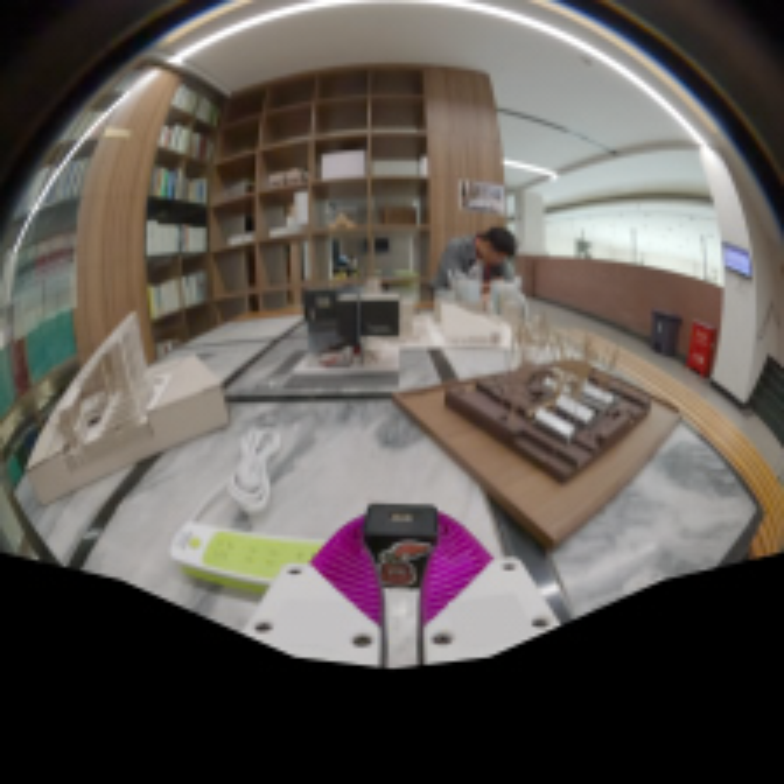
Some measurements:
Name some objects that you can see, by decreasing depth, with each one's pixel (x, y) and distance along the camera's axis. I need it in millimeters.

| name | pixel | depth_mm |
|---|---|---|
| white architectural model | [460, 323] | 1131 |
| brown architectural model | [561, 407] | 481 |
| wooden board | [551, 509] | 327 |
| green white power strip | [229, 558] | 241 |

